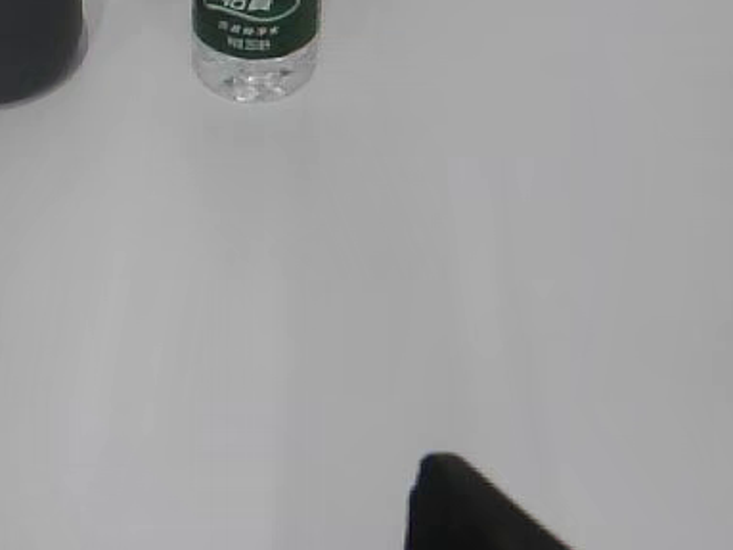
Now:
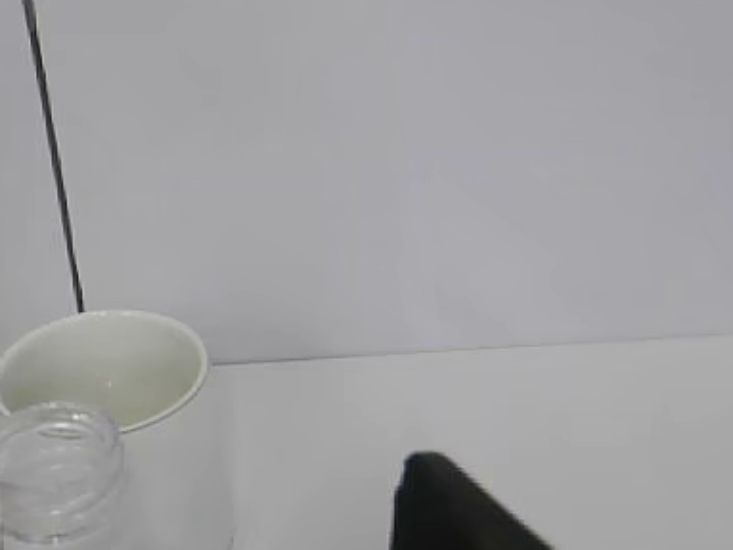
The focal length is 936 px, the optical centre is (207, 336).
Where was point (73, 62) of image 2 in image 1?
out of view
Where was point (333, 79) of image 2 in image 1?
out of view
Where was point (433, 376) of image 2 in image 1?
out of view
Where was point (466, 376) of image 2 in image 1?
out of view
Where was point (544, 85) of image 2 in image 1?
out of view
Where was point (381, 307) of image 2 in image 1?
out of view
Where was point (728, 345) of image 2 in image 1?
out of view
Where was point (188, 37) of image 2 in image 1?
out of view
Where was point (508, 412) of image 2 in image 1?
out of view
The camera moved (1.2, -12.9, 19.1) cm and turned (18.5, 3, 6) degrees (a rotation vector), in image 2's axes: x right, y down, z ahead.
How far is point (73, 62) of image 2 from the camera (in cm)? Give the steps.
Same point in image 1: out of view, so can't triangulate
Depth ~ 40.6 cm
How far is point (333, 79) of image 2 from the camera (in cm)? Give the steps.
Same point in image 1: out of view, so can't triangulate
Depth ~ 40.7 cm
